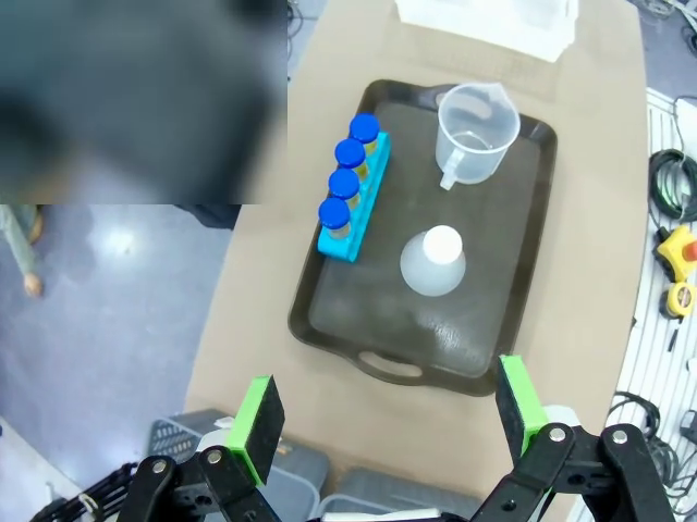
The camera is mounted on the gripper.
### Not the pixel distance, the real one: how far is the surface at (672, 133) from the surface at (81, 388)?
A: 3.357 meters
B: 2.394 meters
B

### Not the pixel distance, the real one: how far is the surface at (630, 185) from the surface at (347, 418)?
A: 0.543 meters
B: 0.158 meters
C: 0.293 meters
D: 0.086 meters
A

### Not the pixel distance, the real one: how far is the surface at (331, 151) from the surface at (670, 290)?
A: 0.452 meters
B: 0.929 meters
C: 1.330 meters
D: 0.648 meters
D

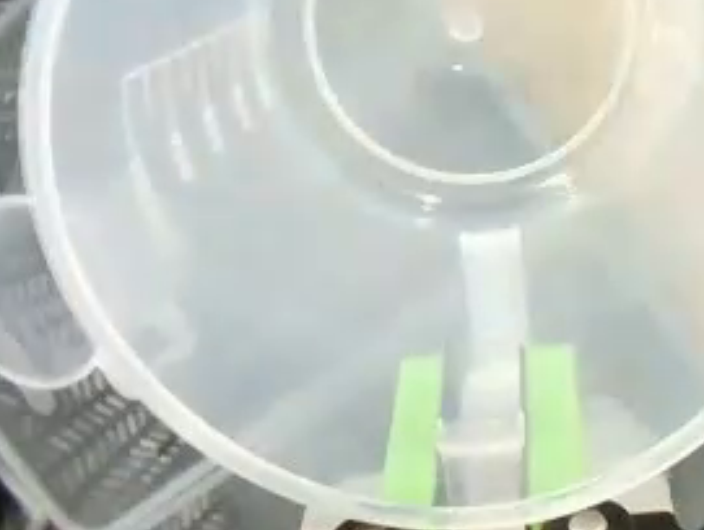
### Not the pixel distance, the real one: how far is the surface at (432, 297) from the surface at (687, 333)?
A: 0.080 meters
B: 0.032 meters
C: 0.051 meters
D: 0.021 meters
C

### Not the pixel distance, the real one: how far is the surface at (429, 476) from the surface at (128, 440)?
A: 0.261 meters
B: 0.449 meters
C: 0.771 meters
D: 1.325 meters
B

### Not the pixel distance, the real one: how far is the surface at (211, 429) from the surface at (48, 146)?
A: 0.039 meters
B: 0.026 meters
A

